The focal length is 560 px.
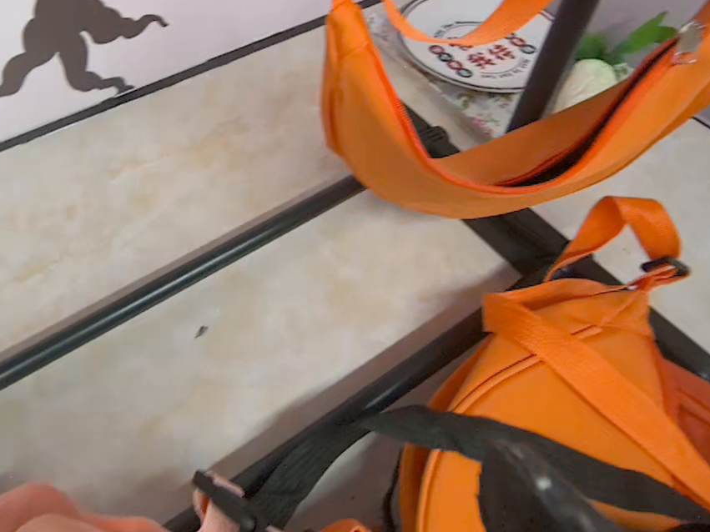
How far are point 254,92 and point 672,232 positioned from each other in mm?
407

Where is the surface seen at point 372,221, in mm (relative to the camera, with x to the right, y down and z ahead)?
(12, -43, 562)

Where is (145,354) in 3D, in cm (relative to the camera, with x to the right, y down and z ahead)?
(-17.1, 6.9, 44.5)

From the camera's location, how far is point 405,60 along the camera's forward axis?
2.292ft

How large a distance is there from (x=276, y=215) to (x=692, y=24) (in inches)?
13.08

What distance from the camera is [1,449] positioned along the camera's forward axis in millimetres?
383

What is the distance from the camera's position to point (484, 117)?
0.659m

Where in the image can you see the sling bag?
[483, 160]

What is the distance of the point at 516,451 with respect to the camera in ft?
0.343

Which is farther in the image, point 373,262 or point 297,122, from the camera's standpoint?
point 297,122

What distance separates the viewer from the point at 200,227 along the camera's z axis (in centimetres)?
52.2

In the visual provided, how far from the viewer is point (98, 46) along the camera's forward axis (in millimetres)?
576

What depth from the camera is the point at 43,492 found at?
0.333 meters

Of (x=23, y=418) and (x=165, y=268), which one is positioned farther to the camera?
(x=165, y=268)

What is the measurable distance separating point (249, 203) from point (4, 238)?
241 millimetres

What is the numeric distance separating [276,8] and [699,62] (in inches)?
20.14

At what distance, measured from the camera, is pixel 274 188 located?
56.4 cm
